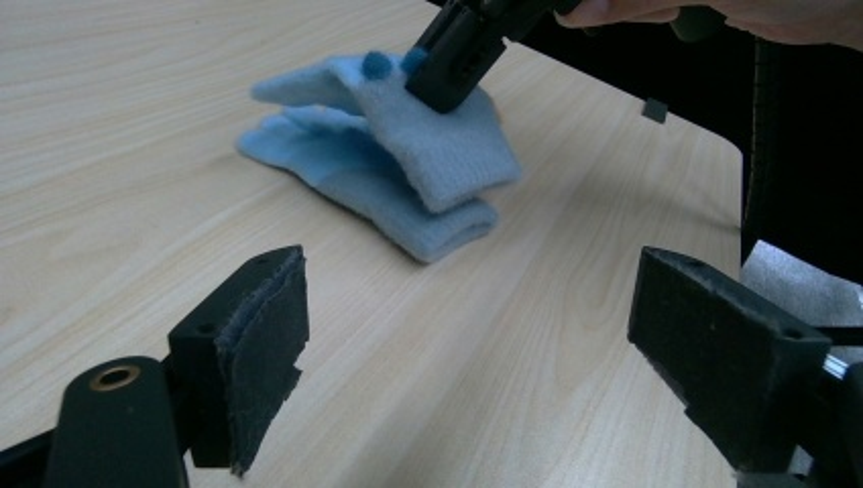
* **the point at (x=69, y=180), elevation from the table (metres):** 0.000
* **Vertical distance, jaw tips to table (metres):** 0.063
